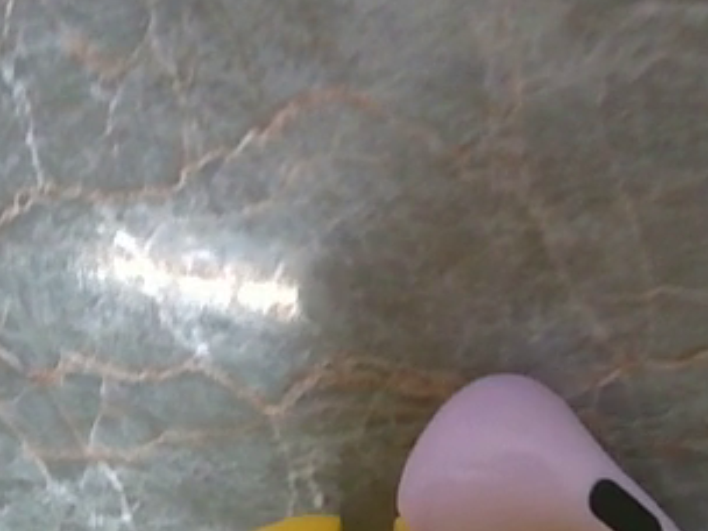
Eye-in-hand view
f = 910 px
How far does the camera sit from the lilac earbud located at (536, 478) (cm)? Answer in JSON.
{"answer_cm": 7.4}
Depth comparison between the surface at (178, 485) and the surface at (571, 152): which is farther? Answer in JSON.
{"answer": "surface at (178, 485)"}
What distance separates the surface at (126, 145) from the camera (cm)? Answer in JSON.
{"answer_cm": 8.4}
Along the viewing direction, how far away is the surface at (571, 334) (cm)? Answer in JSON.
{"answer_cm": 7.8}
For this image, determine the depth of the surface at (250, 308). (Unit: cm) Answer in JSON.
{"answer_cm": 8.7}
